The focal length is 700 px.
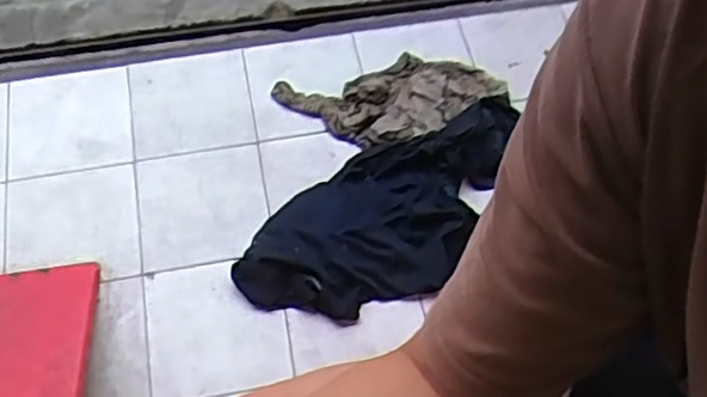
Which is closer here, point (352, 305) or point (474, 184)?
point (352, 305)

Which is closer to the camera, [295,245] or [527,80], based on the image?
[295,245]

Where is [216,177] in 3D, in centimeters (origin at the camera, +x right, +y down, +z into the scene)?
(-22.1, -3.4, 113.6)

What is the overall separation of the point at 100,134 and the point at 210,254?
301 mm

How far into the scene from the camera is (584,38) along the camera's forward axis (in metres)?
0.279

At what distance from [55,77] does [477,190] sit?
759mm

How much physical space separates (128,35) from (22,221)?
42.1cm

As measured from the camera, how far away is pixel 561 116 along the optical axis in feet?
0.962

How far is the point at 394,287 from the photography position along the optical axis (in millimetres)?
1027

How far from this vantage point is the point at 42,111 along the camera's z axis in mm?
1197

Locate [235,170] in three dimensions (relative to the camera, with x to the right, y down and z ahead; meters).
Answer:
(-0.191, -0.046, 1.146)

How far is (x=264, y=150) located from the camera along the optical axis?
1.162 m

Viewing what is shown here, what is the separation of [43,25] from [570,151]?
128.0 centimetres

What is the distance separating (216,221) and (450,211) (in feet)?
1.193

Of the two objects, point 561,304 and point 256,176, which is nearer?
point 561,304

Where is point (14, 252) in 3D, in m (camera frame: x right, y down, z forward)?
(-0.505, 0.081, 1.049)

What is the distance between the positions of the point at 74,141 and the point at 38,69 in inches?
7.97

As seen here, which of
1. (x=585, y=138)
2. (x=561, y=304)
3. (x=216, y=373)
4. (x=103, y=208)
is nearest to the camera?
(x=585, y=138)

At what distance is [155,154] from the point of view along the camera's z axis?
115.1 cm

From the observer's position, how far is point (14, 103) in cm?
122.0

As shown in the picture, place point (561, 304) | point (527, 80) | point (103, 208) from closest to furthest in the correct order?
point (561, 304) → point (103, 208) → point (527, 80)

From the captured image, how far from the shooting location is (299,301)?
3.326 feet

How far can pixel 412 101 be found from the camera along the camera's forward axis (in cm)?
118.0
